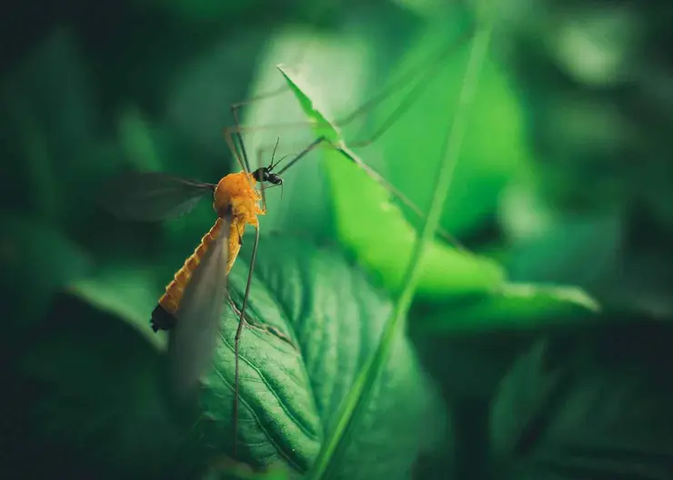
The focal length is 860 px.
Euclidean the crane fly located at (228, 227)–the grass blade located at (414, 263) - 2 cm
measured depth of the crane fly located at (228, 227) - 8 cm
